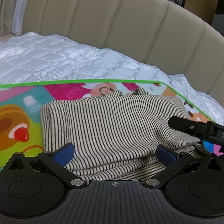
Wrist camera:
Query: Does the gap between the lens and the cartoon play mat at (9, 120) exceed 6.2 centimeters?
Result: Yes
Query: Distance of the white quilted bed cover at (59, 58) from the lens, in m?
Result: 0.329 meters
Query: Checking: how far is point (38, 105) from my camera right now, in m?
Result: 0.189 meters
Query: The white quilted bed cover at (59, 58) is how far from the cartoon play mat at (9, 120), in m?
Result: 0.247 meters
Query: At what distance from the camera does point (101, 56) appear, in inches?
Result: 16.3 inches
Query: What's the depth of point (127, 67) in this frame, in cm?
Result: 40.5 centimeters
